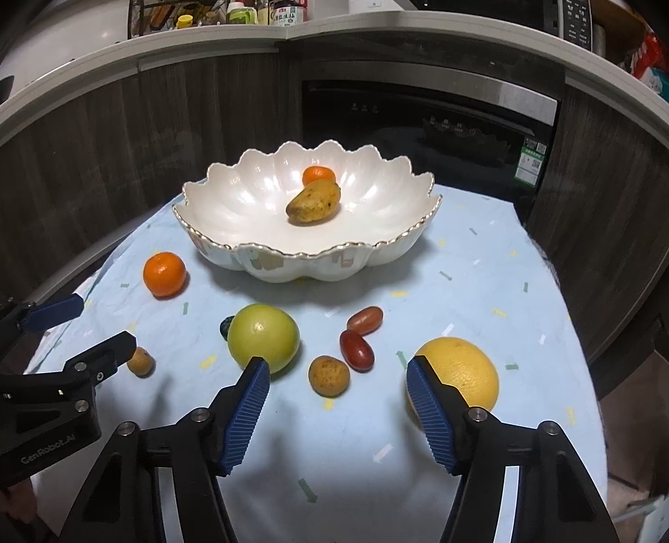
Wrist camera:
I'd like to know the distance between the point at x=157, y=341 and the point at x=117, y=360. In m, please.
The distance of the point at x=157, y=341 from the point at x=117, y=360 is about 0.083 m.
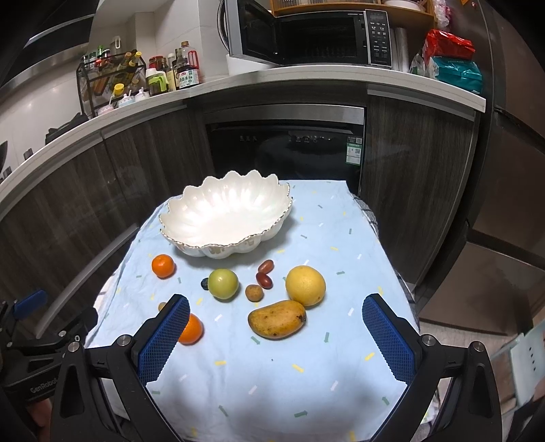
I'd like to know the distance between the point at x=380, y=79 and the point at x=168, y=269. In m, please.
The distance of the point at x=380, y=79 from the point at x=168, y=269 is about 0.626 m.
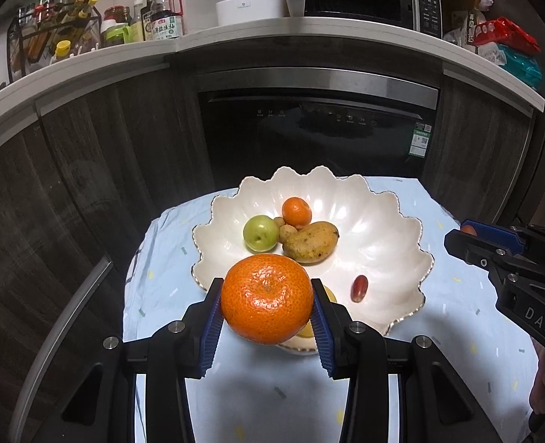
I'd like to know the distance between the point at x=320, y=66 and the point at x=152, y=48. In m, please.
The distance of the point at x=320, y=66 from the point at x=152, y=48 is about 0.371 m.
